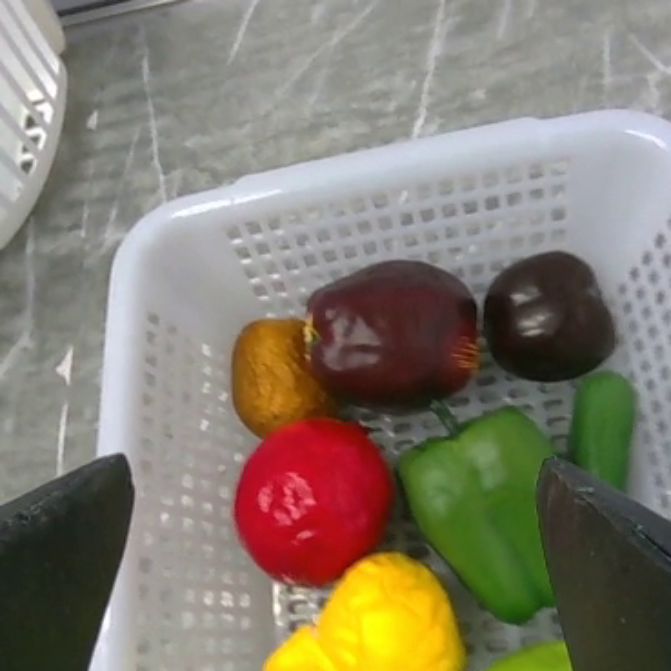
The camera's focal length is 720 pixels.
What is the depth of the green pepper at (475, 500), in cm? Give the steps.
Real size ≈ 7.6 cm
Opposite edges: (475, 420), (477, 596)
Size in pixels = sqrt((477 - 475)^2 + (596 - 420)^2) = 176 px
Depth = focal length * real size / size in pixels = 720 * 7.6 / 176 = 31.1 cm
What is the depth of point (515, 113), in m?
0.447
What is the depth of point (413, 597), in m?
0.291
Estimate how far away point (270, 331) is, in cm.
36.9
